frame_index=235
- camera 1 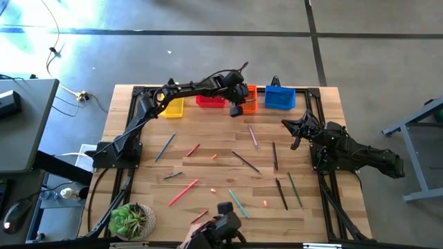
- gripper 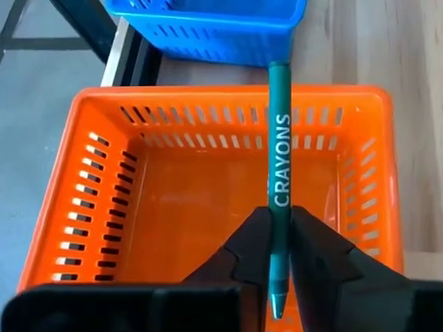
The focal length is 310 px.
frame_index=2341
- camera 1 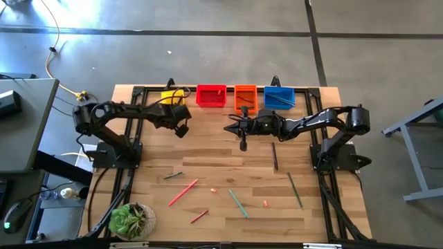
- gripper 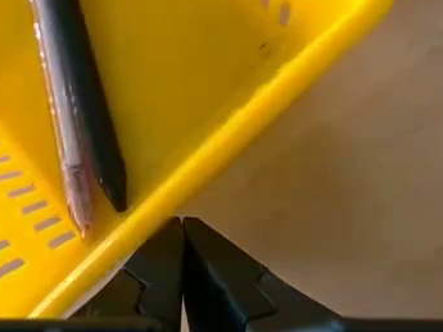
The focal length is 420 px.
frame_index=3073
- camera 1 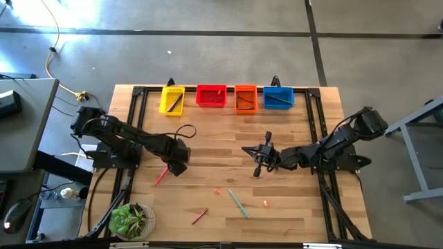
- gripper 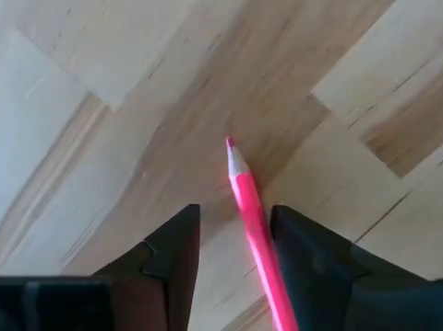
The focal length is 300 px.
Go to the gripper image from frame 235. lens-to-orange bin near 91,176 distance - 169 millimetres
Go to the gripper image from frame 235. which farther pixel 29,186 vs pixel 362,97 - pixel 29,186
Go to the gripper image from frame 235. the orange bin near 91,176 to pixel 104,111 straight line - 35 millimetres
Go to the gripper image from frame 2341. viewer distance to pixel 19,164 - 146 millimetres
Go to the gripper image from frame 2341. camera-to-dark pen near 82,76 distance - 136 millimetres
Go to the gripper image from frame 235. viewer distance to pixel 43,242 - 143 millimetres
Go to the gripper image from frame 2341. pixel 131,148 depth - 144 millimetres
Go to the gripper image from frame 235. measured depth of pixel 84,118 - 165 millimetres
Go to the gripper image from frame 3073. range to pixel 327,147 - 98 millimetres
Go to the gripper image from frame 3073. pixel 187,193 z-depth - 107 millimetres
